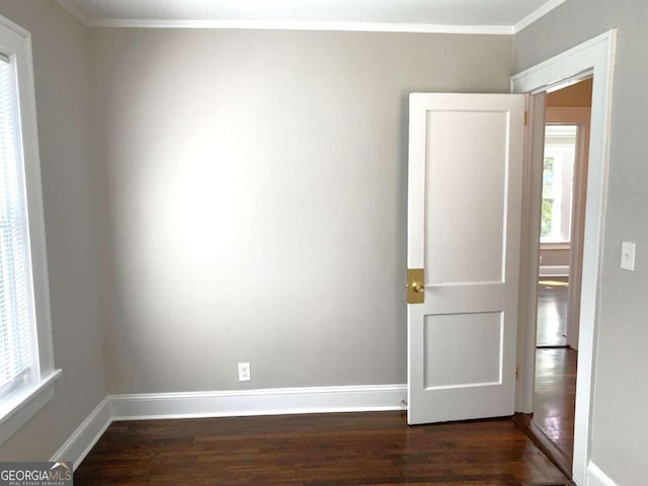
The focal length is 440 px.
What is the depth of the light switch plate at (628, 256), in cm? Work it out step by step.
Edge pixels: (629, 241), (627, 270)
True span ≈ 12.5 cm
Span in the image = sqrt((629 - 627)^2 + (270 - 241)^2) = 29 px
Distance = focal length * true span / span in the image = 440 * 12.5 / 29 = 189.7 cm
